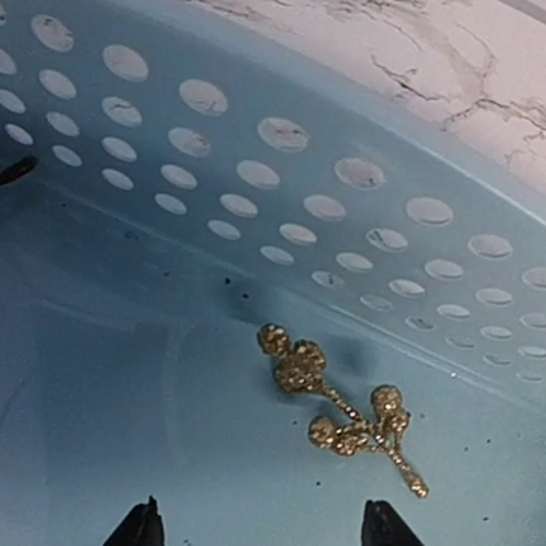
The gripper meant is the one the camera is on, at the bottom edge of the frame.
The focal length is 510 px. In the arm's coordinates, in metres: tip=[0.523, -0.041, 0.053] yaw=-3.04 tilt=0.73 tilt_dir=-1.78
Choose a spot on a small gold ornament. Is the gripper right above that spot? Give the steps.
Small gold ornament: pixel (300, 369)
Going straight down, the gripper lands at: (224, 492)
Gap right in the image: about 0.021 m
Gap up in the image: about 0.035 m
Image right, in the arm's axes = (cos(yaw), sin(yaw)) = (cos(-3.04), sin(-3.04)) = (-0.995, -0.101)
Image up, in the arm's axes = (-sin(yaw), cos(yaw)) = (0.101, -0.995)
Move = gap right * image right + gap up * image up = 0.021 * (-0.995, -0.101) + 0.035 * (0.101, -0.995) = (-0.017, -0.037) m
New position = tip + move = (0.523, -0.041) + (-0.017, -0.037) = (0.506, -0.078) m
Length of the move = sqrt((-0.017)^2 + (-0.037)^2) = 0.041 m
Lined up (within 0.02 m)? 0.041 >= 0.02, so no
